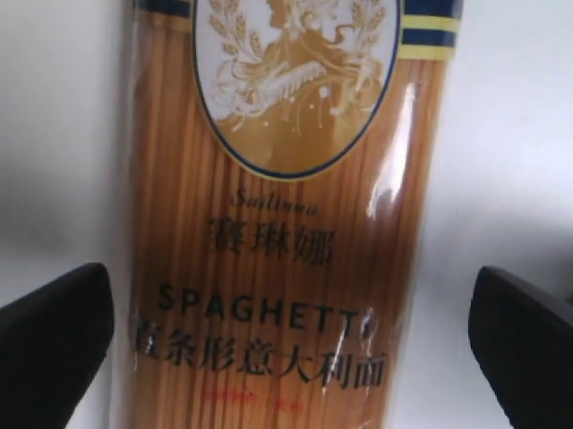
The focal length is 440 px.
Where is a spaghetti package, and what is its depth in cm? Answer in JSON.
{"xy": [285, 115], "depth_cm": 11.8}
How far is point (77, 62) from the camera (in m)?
0.14
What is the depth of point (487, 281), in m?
0.11
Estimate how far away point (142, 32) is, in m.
0.12
